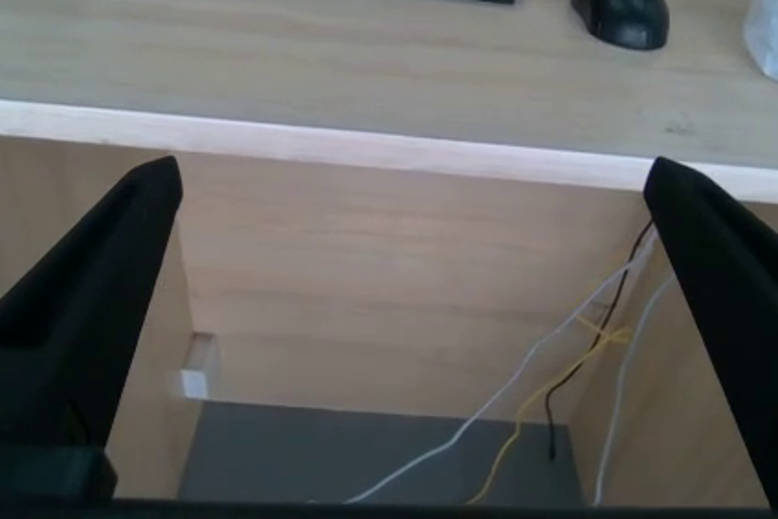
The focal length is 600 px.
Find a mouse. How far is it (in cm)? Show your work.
Location: (621, 6)
Endpoints: (572, 3), (668, 19)
Size in pixels = √((668 − 572)² + (19 − 3)²) = 97 px
True size ≈ 6.3 cm
Distance = focal length × true size ÷ size in pixels = 600 × 6.3 ÷ 97 = 39.0 cm
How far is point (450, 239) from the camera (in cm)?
87.9
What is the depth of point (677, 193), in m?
0.12
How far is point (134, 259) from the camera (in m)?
0.10
